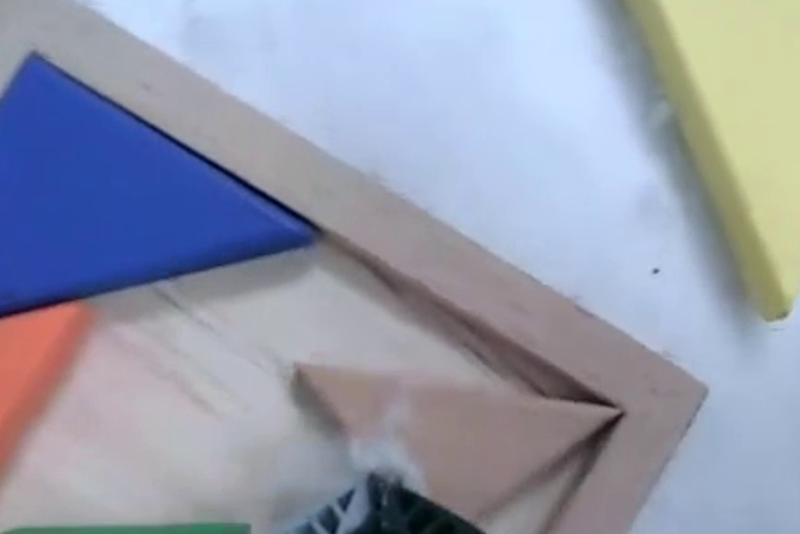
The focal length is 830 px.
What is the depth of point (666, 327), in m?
0.134
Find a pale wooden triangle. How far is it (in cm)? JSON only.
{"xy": [477, 445], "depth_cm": 13.5}
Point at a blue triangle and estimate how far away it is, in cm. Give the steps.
Location: (70, 200)
Edges: (30, 58), (85, 296)
Span in the image = sqrt((85 - 30)^2 + (296 - 58)^2) = 244 px
Physical span: about 3.9 cm
Depth = focal length * physical span / span in the image = 830 * 3.9 / 244 = 13.3 cm
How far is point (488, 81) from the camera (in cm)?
13.5
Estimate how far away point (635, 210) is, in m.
0.135
